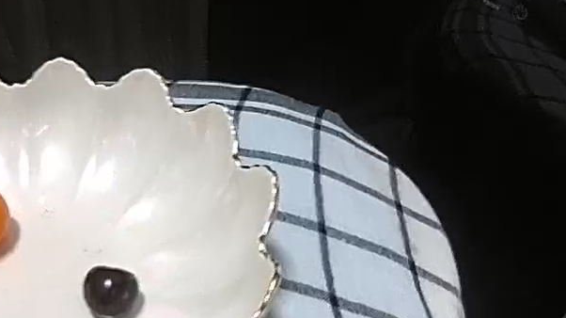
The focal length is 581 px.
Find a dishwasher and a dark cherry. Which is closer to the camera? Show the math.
Dishwasher: at (478, 81), depth ≈ 44.1 cm
Dark cherry: at (113, 293), depth ≈ 28.7 cm
Comparison: 28.7 < 44.1
Closer: dark cherry
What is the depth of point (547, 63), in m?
0.372
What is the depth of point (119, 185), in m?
0.358
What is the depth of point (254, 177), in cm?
29.1
